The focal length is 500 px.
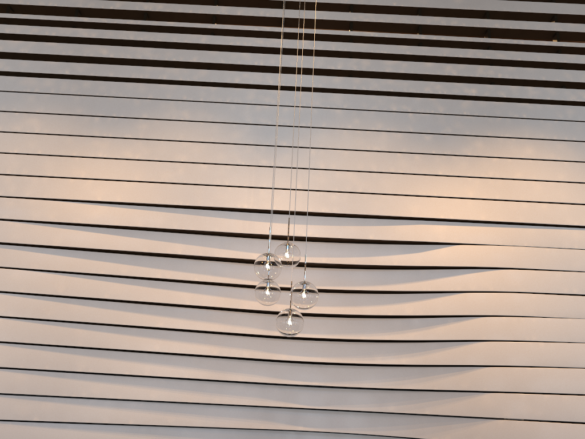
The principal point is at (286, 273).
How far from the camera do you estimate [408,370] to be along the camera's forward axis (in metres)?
3.90

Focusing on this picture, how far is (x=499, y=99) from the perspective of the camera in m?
4.14

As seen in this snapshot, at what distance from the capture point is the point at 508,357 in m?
3.57

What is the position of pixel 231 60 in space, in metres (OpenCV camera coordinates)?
(-0.46, -1.75, 4.14)

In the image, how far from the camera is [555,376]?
3.43m

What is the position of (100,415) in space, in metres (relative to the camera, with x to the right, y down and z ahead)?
(-1.38, 1.05, 3.74)

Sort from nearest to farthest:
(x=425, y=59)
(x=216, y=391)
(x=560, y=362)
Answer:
(x=560, y=362), (x=216, y=391), (x=425, y=59)

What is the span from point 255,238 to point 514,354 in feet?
6.77

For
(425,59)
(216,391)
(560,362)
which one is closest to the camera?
(560,362)

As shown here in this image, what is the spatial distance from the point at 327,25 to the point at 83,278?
2973mm

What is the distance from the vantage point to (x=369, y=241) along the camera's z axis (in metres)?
3.88

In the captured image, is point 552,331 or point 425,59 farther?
point 425,59

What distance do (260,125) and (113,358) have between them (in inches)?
83.7

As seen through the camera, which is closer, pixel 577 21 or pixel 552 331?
pixel 552 331

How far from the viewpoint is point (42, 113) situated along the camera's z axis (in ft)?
13.1

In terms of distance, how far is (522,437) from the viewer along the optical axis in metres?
3.39

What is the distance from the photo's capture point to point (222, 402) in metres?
3.97

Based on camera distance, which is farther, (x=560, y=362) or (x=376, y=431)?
(x=376, y=431)

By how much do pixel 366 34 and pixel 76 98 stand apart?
2.44 m

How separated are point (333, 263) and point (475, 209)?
3.78ft

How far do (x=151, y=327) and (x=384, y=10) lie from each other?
133 inches

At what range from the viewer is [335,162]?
3.92 meters

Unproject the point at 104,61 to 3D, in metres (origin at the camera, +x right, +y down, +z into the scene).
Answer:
(-1.52, -1.77, 4.19)
